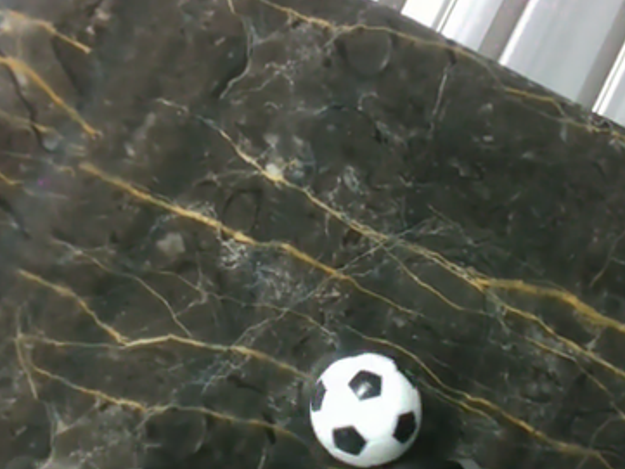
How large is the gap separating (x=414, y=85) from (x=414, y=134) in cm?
1.7

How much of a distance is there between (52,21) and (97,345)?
0.364 ft

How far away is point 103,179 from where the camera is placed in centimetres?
26.6

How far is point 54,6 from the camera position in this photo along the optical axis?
0.269 metres

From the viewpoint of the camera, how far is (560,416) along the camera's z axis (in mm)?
273

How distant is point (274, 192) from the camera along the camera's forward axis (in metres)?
0.271

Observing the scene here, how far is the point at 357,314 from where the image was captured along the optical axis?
0.270 m

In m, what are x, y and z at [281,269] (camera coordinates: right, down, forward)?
(-0.011, 0.012, 0.269)

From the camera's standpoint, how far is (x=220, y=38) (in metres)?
0.273

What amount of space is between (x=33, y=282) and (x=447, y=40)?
0.166 meters

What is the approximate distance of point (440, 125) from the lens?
0.910 ft

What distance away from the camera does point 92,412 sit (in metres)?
0.260

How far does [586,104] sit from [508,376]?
0.102 m

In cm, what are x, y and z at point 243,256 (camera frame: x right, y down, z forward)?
(-2.4, 0.8, 26.8)

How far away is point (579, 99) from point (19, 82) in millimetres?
196

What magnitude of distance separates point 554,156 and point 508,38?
0.046 meters

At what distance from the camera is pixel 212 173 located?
26.9cm

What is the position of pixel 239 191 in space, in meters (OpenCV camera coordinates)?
(-0.025, -0.015, 0.270)
